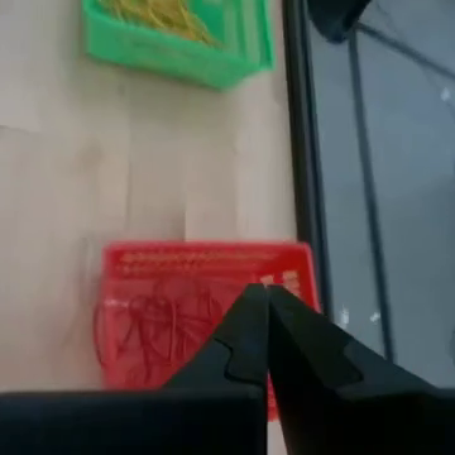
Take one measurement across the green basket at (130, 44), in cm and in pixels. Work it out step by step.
Physical size ~ 14.6 cm
Opposite edges: (85, 44), (272, 44)
Apparent size = 272 - 85 = 187 px
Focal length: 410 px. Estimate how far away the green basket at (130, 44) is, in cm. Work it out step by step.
Distance = focal length * physical size / apparent size = 410 * 14.6 / 187 = 32.0 cm
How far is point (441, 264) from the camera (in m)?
1.907
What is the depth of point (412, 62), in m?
2.230
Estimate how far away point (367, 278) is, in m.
1.625
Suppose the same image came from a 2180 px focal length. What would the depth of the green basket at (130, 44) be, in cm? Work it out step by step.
Distance = focal length * physical size / apparent size = 2180 * 14.6 / 187 = 170.2 cm
